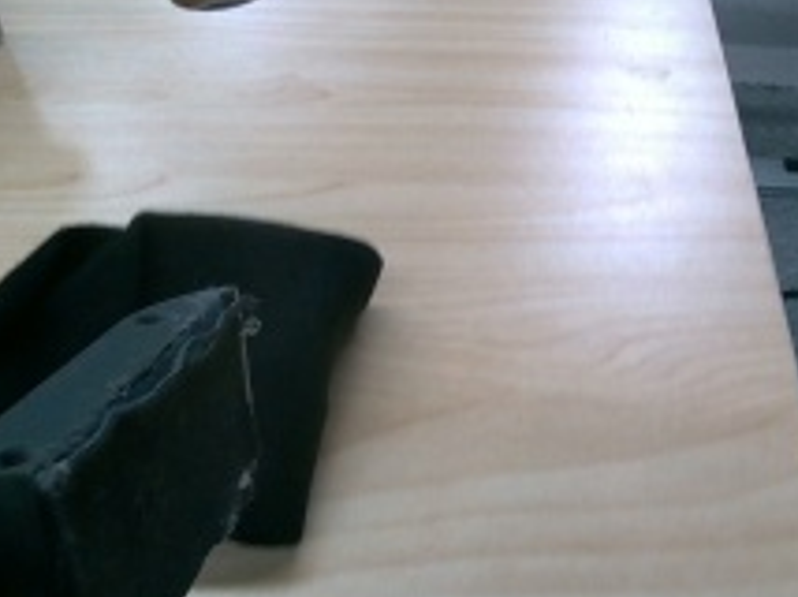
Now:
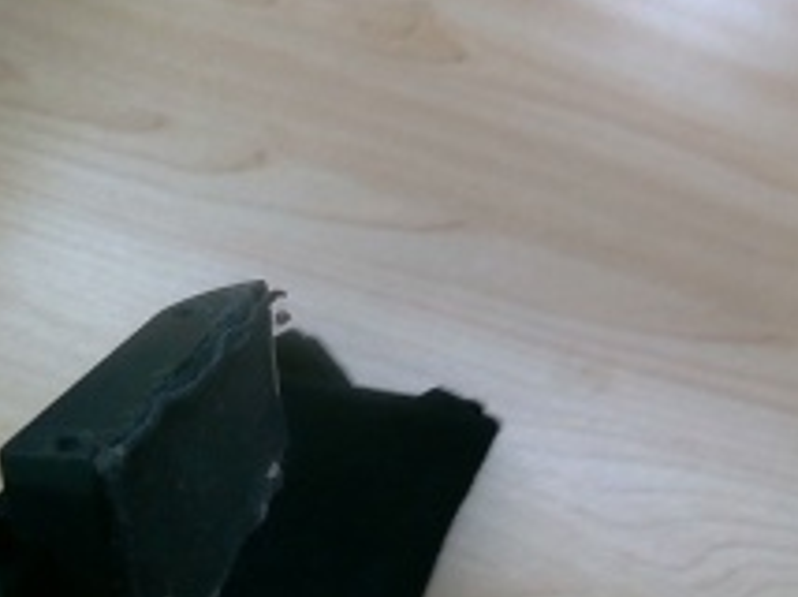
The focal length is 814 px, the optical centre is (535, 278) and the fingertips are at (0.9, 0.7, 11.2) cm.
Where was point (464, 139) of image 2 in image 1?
[335, 137]
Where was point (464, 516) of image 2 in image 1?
[373, 365]
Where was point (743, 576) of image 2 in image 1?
[663, 358]
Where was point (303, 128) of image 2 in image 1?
[197, 157]
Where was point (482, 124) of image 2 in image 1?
[350, 127]
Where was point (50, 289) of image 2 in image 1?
out of view
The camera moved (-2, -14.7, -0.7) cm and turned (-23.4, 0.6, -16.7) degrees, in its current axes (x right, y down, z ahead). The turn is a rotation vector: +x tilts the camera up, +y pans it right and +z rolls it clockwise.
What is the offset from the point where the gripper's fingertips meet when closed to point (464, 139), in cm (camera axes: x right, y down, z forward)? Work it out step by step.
In image 1: (335, 137)
Lens distortion: small
Without the rotation = (335, 137) rotated by (23.4, -0.6, 16.7) degrees = (400, -320)
Disparity in y = -320 − 139 = -459 px
Pixels from centre = -320 − 278 = -598 px
Depth = (focal length × move down − pixels from centre × move ahead) ÷ disparity = (814 × (-14.7) − (-598) × (-0.7)) ÷ (-459) = (-11965.8 − 418.6) ÷ (-459) = -12384.4 ÷ (-459) = 27.0 cm
Right of the camera = (x − centre x) × depth ÷ focal length = (464 − 535) × 27.0 ÷ 814 = -2.4 cm
Down from the camera = (y − centre y) × depth ÷ focal length = (139 − 278) × 27.0 ÷ 814 = -4.6 cm
Offset = (right, down, depth) − fingertips = (-2.4, -4.6, 27.0) − (0.9, 0.7, 11.2) = (-3.3, -5.3, 15.8) cm
Between the fingers? no
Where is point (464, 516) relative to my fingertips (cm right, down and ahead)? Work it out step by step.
In image 1: (373, 365)
Lens distortion: small
Without the rotation = (373, 365) rotated by (23.4, -0.6, 16.7) degrees = (387, -27)
Disparity in y = -27 − 516 = -543 px
Pixels from centre = -27 − 278 = -305 px
Depth = (focal length × move down − pixels from centre × move ahead) ÷ disparity = (814 × (-14.7) − (-305) × (-0.7)) ÷ (-543) = (-11965.8 − 213.5) ÷ (-543) = -12179.3 ÷ (-543) = 22.4 cm
Right of the camera = (x − centre x) × depth ÷ focal length = (464 − 535) × 22.4 ÷ 814 = -2.0 cm
Down from the camera = (y − centre y) × depth ÷ focal length = (516 − 278) × 22.4 ÷ 814 = 6.5 cm
Offset = (right, down, depth) − fingertips = (-2.0, 6.5, 22.4) − (0.9, 0.7, 11.2) = (-2.9, 5.8, 11.2) cm
Between the fingers? no
